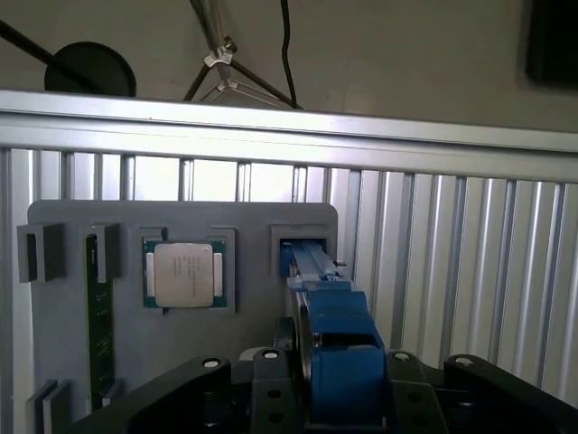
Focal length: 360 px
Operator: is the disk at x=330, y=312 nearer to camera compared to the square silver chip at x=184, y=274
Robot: yes
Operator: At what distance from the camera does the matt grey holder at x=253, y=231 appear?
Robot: approx. 25.0 cm
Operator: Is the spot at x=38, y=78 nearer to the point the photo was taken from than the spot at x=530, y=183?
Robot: no
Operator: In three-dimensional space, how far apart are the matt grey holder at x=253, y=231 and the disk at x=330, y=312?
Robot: approx. 13.3 cm
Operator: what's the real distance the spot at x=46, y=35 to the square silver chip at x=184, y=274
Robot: approx. 111.4 cm
